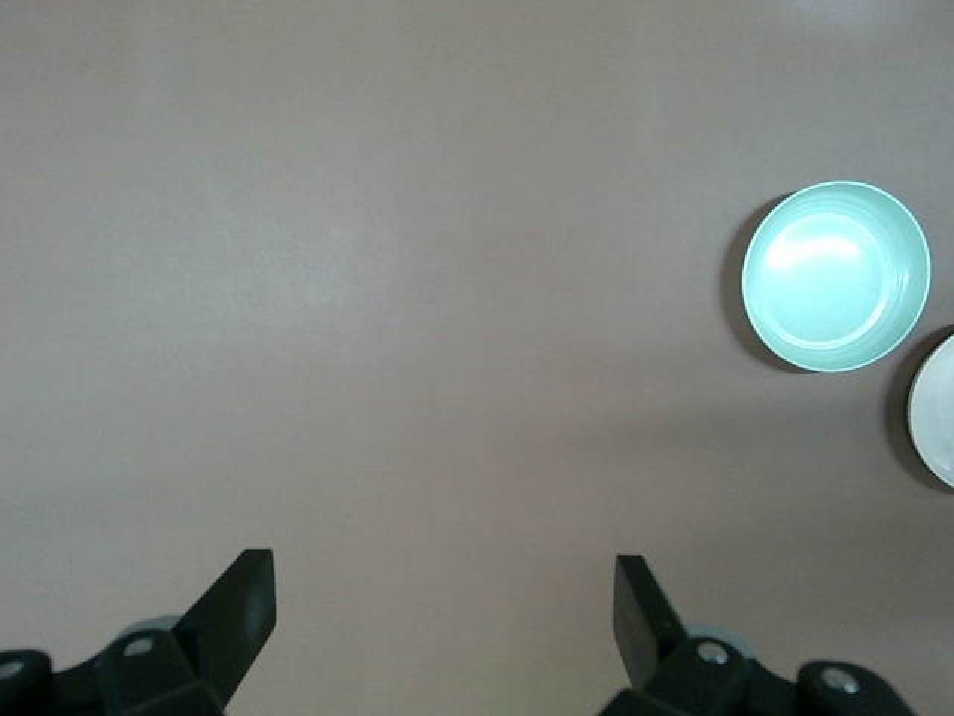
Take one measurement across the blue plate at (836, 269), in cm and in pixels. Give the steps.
Real size ≈ 19.7 cm
Edges: (836, 182), (836, 370)
Apparent size = 370 - 182 = 188 px
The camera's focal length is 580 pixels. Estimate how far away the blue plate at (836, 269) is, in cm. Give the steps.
Distance = focal length · real size / apparent size = 580 · 19.7 / 188 = 60.8 cm
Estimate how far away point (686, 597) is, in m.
0.665
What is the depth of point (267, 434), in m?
0.645
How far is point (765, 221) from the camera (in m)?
0.596
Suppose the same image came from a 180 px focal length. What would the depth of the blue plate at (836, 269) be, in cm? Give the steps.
Distance = focal length · real size / apparent size = 180 · 19.7 / 188 = 18.9 cm
